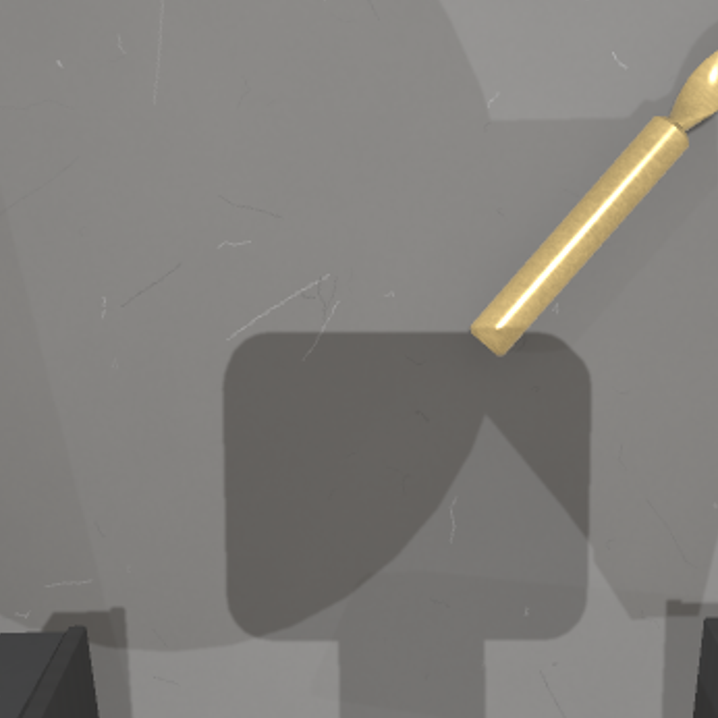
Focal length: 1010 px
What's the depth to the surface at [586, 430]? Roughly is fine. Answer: 5 inches
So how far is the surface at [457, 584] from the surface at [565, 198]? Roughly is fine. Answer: 2 inches
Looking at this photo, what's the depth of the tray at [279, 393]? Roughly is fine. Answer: 5 inches
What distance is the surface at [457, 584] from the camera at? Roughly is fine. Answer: 5 inches
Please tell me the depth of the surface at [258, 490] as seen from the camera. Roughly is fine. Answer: 5 inches
